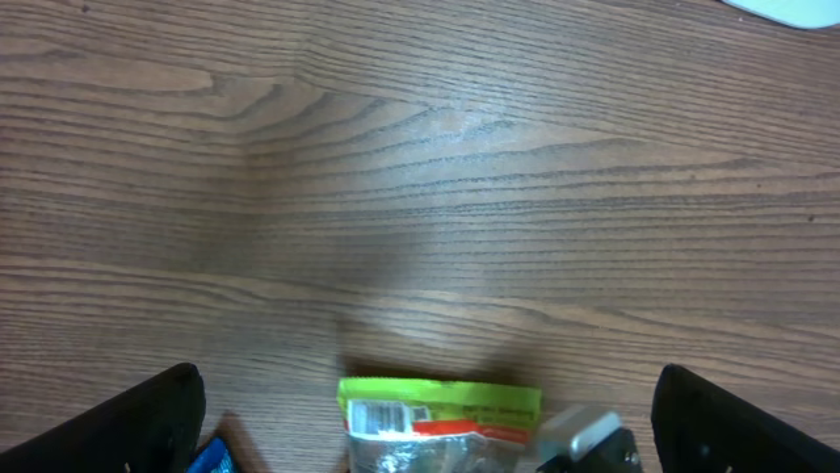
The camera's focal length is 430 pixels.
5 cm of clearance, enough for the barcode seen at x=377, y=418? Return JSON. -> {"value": true}
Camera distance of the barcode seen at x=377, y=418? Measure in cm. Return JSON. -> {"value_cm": 28.2}
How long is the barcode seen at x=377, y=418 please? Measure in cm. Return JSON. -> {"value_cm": 4.0}
